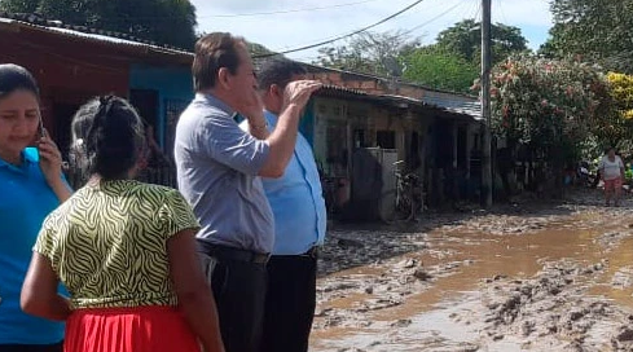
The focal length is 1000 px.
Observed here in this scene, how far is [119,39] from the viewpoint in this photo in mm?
14827

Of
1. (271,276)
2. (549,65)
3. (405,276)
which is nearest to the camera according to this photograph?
(271,276)

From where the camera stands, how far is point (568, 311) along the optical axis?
9141mm

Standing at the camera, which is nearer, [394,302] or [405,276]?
[394,302]

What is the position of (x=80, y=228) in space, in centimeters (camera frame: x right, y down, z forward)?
(-63, 14, 270)

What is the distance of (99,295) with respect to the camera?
2.68 m

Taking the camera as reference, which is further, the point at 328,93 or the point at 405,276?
the point at 328,93

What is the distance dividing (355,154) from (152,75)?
15.1 ft

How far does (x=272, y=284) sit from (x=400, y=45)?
195ft

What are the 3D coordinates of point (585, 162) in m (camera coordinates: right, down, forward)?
(9.71, -0.49, 35.80)

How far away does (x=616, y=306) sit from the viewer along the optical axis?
373 inches

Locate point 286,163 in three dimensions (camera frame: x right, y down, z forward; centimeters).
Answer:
(-11, -4, 366)

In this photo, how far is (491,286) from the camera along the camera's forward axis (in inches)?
434

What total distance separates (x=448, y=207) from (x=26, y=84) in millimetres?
21115

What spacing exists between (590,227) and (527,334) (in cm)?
1158

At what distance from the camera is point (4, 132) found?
121 inches

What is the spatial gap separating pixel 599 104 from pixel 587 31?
28.8 ft

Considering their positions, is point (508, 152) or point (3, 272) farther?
point (508, 152)

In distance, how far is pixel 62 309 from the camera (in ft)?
9.23

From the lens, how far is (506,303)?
968 centimetres

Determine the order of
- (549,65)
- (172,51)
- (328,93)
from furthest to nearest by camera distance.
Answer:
(549,65)
(328,93)
(172,51)

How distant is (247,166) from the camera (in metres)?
3.56

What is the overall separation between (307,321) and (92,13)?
2860cm
